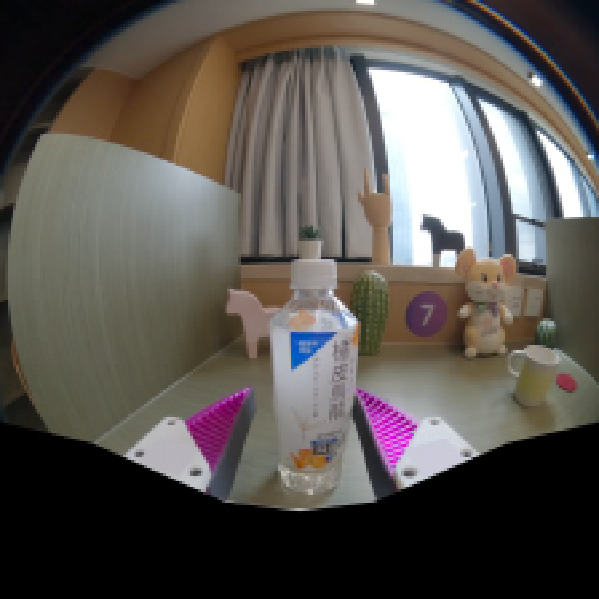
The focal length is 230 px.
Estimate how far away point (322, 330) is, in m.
0.132
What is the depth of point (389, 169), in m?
0.931
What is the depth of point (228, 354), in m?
0.527
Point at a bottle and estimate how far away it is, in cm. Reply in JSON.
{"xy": [314, 340], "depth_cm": 13.1}
